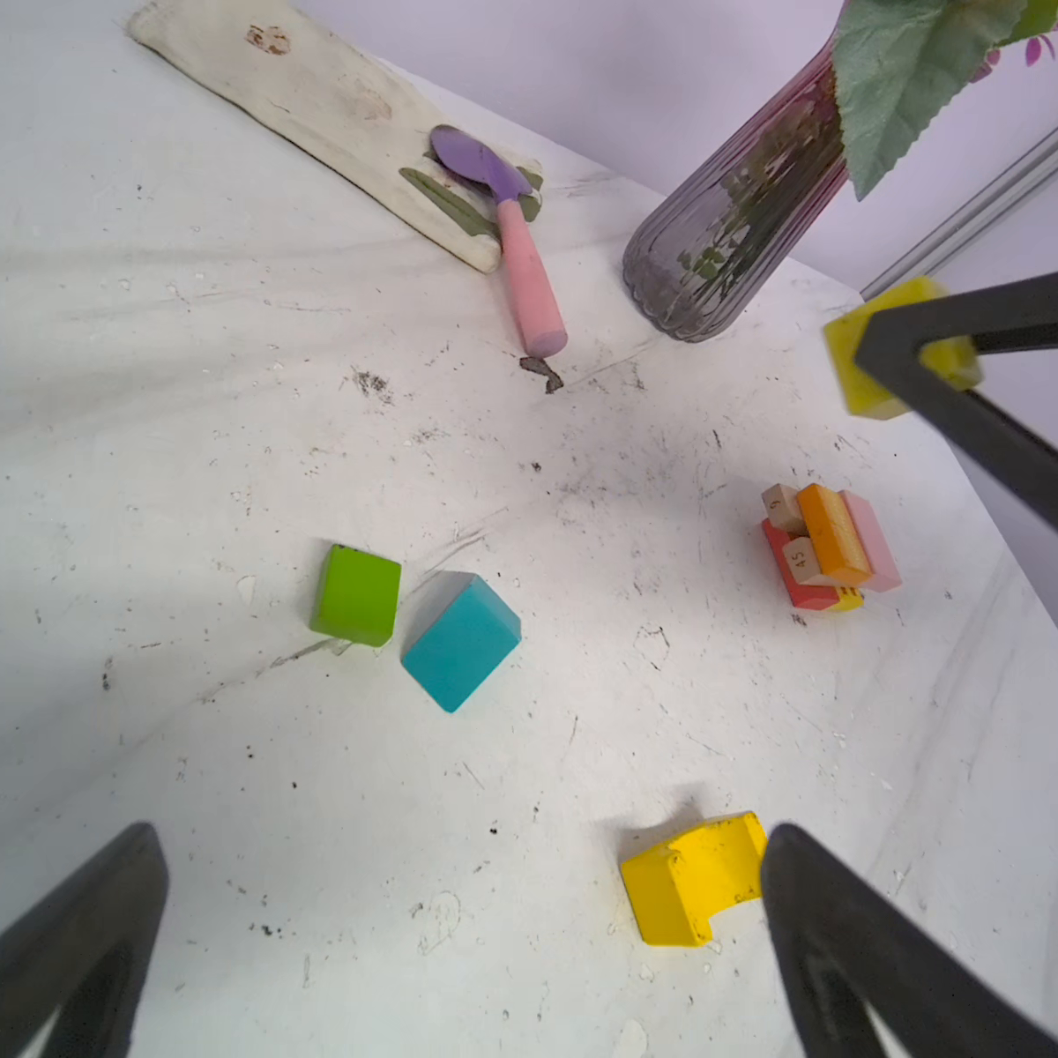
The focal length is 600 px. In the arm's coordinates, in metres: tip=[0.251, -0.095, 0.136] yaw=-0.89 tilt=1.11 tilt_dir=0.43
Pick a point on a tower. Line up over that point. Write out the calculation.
Tower: at (830, 549)
Where the gripper would land: (286, 907)
Offset right in the image ≈ 0.292 m
Offset up in the image ≈ 0.176 m
Image right, in the arm's axes = (cos(yaw), sin(yaw)) = (cos(-0.89), sin(-0.89)) = (0.629, -0.777)
Image up, in the arm's axes = (-sin(yaw), cos(yaw)) = (0.777, 0.629)
Move = offset right × image right + offset up × image up = 0.292 × (0.629, -0.777) + 0.176 × (0.777, 0.629) = (0.320, -0.116) m
Target = tip + move = (0.251, -0.095) + (0.320, -0.116) = (0.571, -0.211) m
Distance to move = √(0.320² + (-0.116)²) = 0.340 m
Lined up before the move (within 0.02 m)? 0.340 ≥ 0.02, so no
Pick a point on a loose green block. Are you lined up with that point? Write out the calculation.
Loose green block: at (358, 596)
Where the gripper would land: (286, 907)
Offset right in the image ≈ 0.008 m
Offset up in the image ≈ 0.095 m
Image right, in the arm's axes = (cos(yaw), sin(yaw)) = (cos(-0.89), sin(-0.89)) = (0.629, -0.777)
Image up, in the arm's axes = (-sin(yaw), cos(yaw)) = (0.777, 0.629)
Move = offset right × image right + offset up × image up = 0.008 × (0.629, -0.777) + 0.095 × (0.777, 0.629) = (0.079, 0.054) m
Target = tip + move = (0.251, -0.095) + (0.079, 0.054) = (0.330, -0.041) m
Distance to move = √(0.079² + 0.054²) = 0.096 m
Lined up (within 0.02 m)? 0.096 ≥ 0.02, so no
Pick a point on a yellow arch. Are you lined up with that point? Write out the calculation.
Yellow arch: at (693, 880)
Where the gripper would land: (286, 907)
Offset right in the image ≈ 0.148 m
Offset up in the image ≈ 0.008 m
Image right, in the arm's axes = (cos(yaw), sin(yaw)) = (cos(-0.89), sin(-0.89)) = (0.629, -0.777)
Image up, in the arm's axes = (-sin(yaw), cos(yaw)) = (0.777, 0.629)
Move = offset right × image right + offset up × image up = 0.148 × (0.629, -0.777) + 0.008 × (0.777, 0.629) = (0.099, -0.110) m
Target = tip + move = (0.251, -0.095) + (0.099, -0.110) = (0.350, -0.205) m
Distance to move = √(0.099² + (-0.110)²) = 0.148 m
Lined up (within 0.02 m)? 0.148 ≥ 0.02, so no
